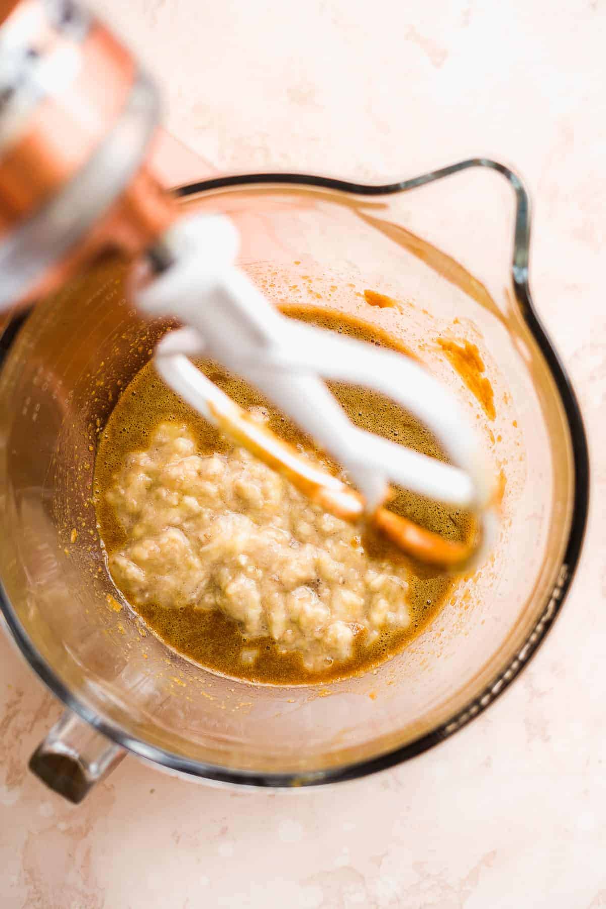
Query: Which one is farther, camera-wise: the brown batter at column 218, row 627 or the bowl handle at column 73, row 757?
Result: the brown batter
Query: Compute the depth difference, the spot at column 403, row 751 minus the spot at column 103, row 51.
Result: 120 millimeters
Query: In this picture, how far from the camera is the mashed banana at column 247, row 551?
Result: 482 millimeters
